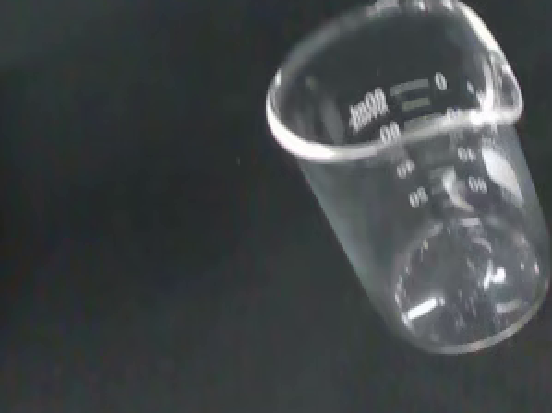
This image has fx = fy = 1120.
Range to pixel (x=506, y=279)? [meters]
0.276 m.
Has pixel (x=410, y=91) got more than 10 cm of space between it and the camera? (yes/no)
Yes.
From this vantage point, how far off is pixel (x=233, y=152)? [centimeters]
37.7 cm.
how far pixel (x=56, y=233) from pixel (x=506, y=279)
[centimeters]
17.0 cm.
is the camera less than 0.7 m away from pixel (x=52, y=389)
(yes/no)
Yes.
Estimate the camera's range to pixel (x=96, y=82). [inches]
17.2 in.
